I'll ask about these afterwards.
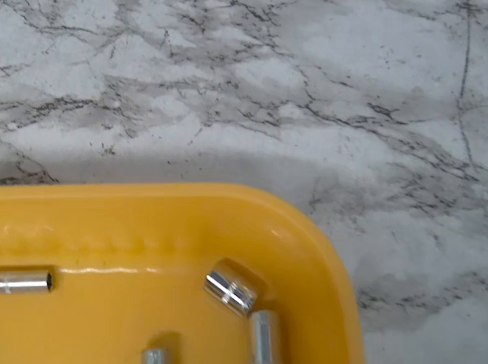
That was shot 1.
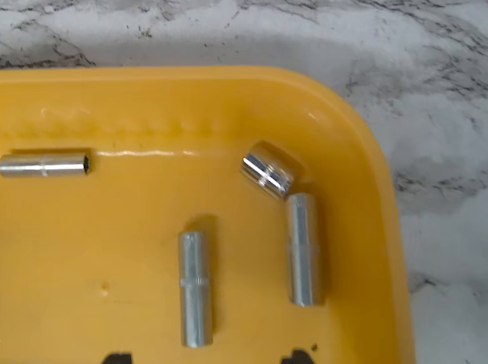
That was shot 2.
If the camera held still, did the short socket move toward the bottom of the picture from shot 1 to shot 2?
no

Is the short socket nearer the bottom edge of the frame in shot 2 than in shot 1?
no

